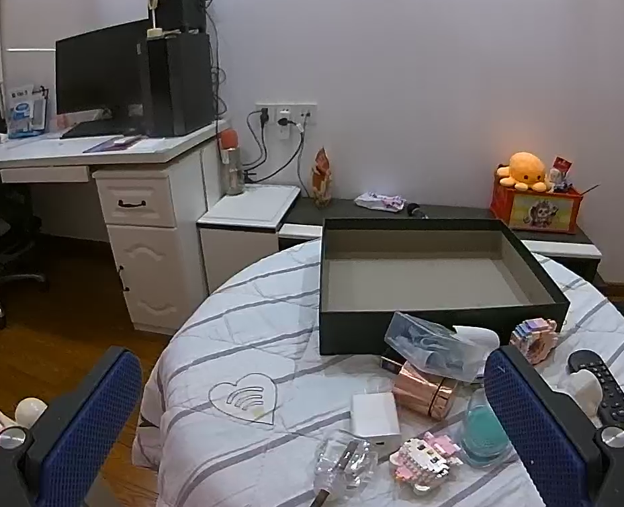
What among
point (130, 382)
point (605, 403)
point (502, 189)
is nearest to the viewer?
point (130, 382)

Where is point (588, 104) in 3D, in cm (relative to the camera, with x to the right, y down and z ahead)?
(112.9, -58.9, 133.0)

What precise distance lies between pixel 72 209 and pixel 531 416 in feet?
7.978

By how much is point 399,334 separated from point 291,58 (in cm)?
140.8

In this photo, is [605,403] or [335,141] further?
[335,141]

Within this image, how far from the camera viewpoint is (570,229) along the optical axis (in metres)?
1.365

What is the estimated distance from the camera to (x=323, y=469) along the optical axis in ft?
0.949

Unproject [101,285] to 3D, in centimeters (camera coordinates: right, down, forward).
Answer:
(-102.9, 16.5, 183.6)

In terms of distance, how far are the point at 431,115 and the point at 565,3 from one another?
75.8cm

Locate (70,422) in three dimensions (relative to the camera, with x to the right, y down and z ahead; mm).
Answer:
(-51, 37, 72)

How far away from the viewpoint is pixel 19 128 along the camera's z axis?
1793 millimetres

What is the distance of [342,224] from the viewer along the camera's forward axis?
23.98 inches

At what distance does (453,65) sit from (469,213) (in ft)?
1.912

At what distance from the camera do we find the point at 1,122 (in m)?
1.837

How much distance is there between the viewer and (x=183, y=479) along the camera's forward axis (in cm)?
30.5

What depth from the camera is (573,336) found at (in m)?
0.419

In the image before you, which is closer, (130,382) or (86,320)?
(130,382)

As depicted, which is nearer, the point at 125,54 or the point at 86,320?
the point at 125,54

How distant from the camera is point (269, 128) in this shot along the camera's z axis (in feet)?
5.358

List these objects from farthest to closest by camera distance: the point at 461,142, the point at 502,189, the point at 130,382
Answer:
the point at 461,142
the point at 502,189
the point at 130,382

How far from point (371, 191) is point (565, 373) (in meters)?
1.367

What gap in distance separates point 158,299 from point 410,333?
1.294m

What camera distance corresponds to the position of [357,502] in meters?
0.269
